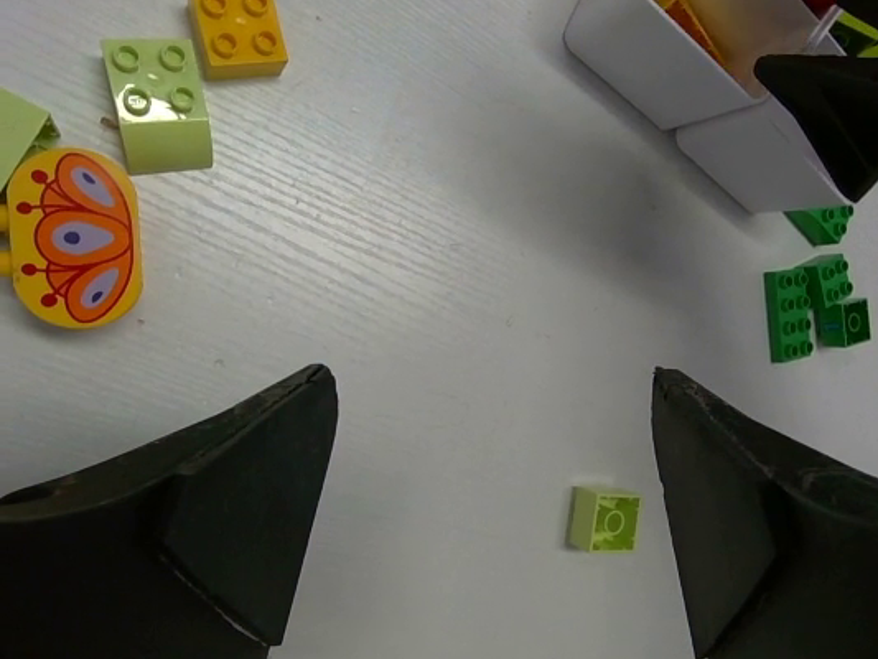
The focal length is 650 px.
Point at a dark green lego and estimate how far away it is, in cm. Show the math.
Location: (788, 302)
Edges: (785, 271), (793, 360)
Size in pixels = sqrt((793 - 785)**2 + (360 - 271)**2) = 89 px
True size ~ 6.2 cm
Distance = focal length * true size / size in pixels = 650 * 6.2 / 89 = 45.3 cm
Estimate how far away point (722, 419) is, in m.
0.11
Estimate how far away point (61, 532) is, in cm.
6.0
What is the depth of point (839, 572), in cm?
6.2
